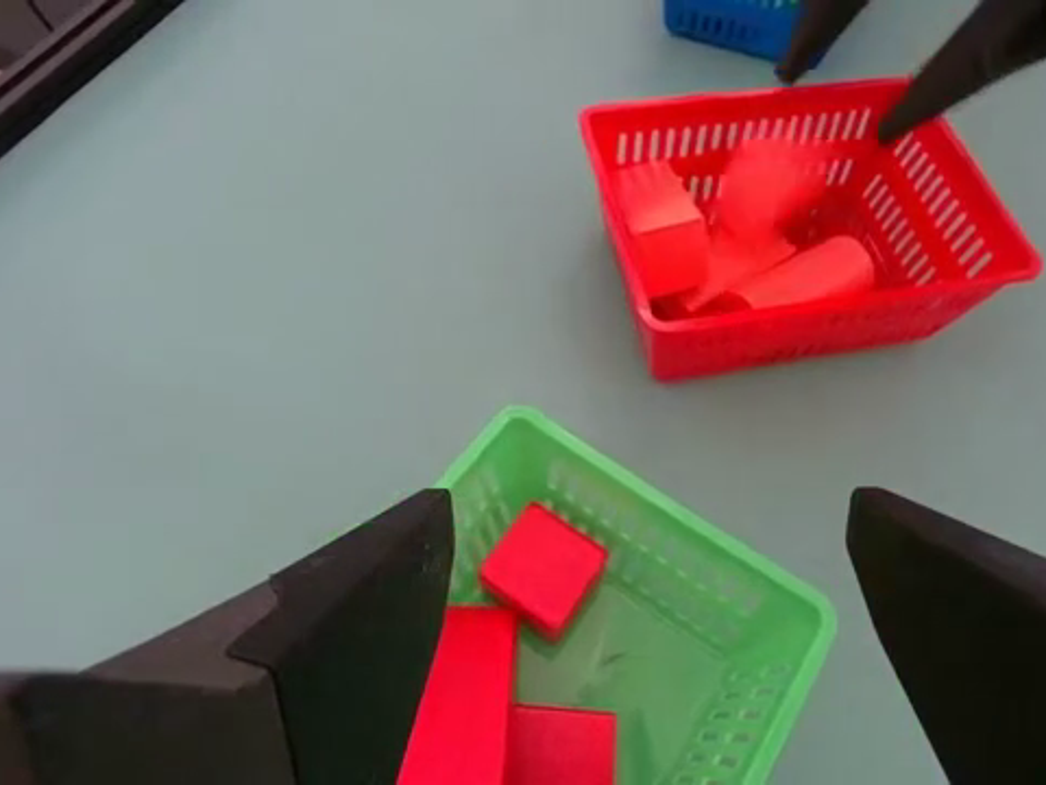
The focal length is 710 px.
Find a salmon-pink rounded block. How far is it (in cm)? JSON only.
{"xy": [831, 271], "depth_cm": 28.3}
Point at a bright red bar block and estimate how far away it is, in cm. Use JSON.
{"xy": [545, 563], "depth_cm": 21.8}
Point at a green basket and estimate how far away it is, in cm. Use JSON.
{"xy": [691, 653], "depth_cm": 23.7}
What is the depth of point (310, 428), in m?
0.271
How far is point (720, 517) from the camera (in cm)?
26.4
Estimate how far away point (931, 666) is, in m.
0.085
